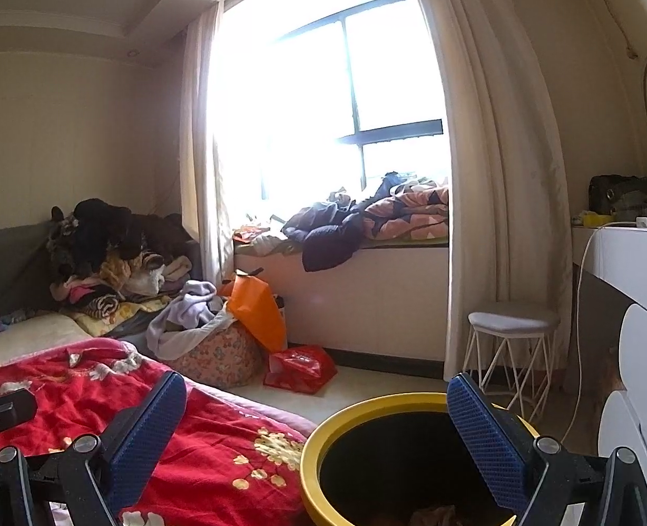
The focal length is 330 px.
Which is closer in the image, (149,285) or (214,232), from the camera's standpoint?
(149,285)

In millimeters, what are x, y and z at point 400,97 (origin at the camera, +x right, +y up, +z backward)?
(560, 1216, -2105)

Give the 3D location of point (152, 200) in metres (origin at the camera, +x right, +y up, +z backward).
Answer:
(-1.551, 0.592, -2.615)

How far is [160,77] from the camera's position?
98.51 inches

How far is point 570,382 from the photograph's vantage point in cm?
103.7

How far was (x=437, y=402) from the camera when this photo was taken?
392mm

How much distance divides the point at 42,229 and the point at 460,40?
2756 mm

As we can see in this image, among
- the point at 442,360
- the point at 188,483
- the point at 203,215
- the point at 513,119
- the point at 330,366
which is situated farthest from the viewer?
the point at 203,215

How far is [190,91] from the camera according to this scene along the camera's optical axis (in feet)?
6.350

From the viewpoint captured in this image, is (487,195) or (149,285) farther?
(149,285)

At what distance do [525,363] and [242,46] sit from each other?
2893mm

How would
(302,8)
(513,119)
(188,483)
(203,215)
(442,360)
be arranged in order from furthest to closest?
(302,8), (203,215), (442,360), (513,119), (188,483)

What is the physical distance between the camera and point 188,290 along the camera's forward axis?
1640 mm

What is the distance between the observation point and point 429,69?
6.425 ft

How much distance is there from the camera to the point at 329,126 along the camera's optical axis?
2.413m

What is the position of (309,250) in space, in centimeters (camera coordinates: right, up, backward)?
(-7.4, 6.9, -171.8)

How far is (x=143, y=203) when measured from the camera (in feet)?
8.337

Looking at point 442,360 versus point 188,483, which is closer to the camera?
point 188,483

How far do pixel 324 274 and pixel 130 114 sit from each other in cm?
239.2

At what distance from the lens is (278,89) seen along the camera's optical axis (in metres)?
2.592

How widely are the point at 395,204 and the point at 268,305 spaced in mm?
839

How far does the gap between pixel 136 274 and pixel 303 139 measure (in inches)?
65.23

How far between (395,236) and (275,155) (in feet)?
5.271
